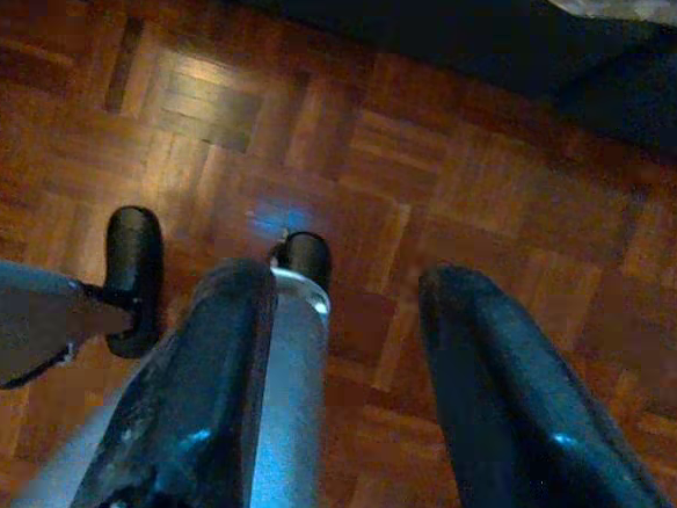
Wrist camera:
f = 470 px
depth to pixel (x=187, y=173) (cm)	64
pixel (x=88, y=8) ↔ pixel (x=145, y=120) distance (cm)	16
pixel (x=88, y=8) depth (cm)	60
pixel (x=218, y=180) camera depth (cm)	64
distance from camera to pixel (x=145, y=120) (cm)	63
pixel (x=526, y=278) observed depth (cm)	69
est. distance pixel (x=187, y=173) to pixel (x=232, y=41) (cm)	19
